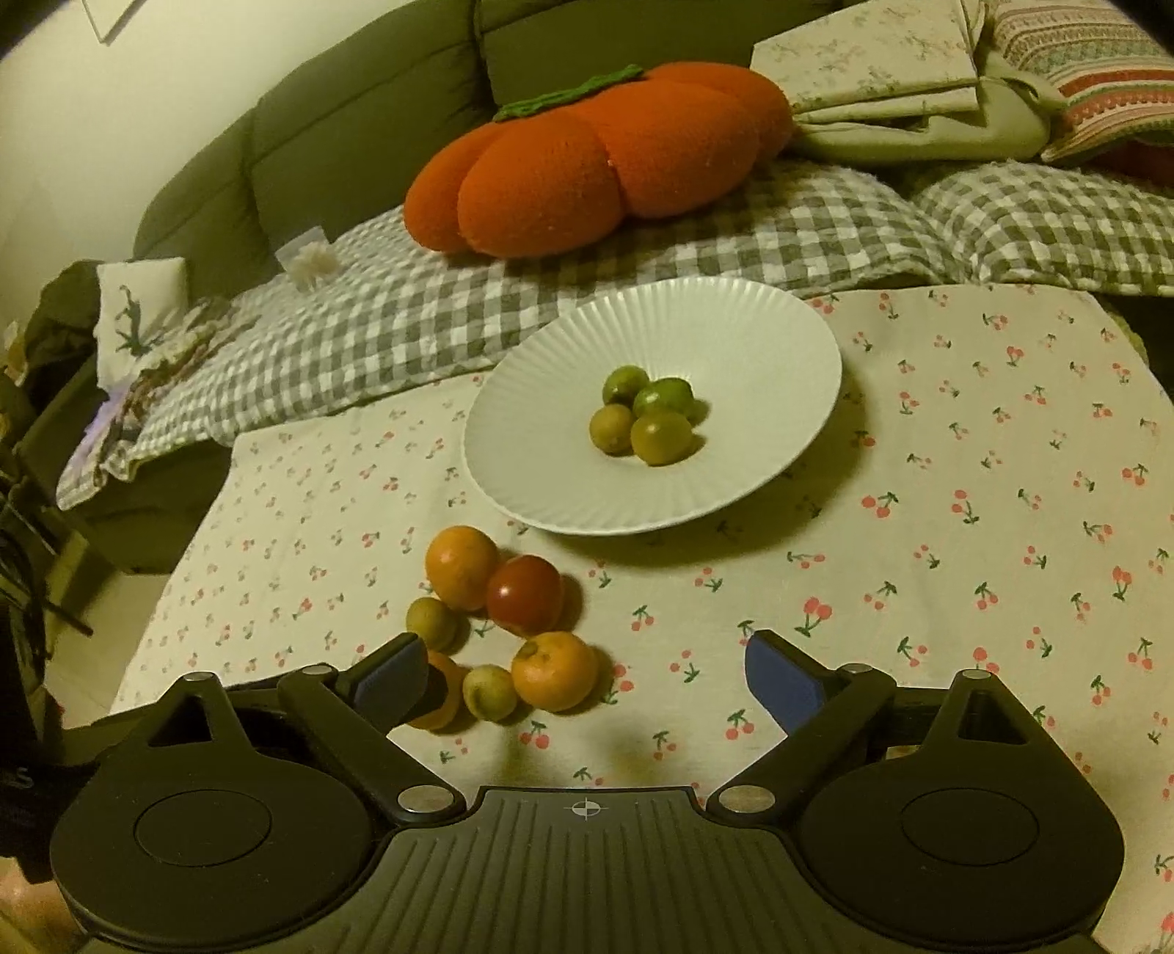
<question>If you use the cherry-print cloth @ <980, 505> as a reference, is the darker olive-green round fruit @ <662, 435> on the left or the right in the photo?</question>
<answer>left</answer>
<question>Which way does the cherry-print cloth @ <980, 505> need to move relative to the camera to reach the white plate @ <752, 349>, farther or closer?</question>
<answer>farther</answer>
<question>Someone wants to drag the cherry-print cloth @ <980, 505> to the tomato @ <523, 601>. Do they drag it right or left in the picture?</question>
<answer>left</answer>
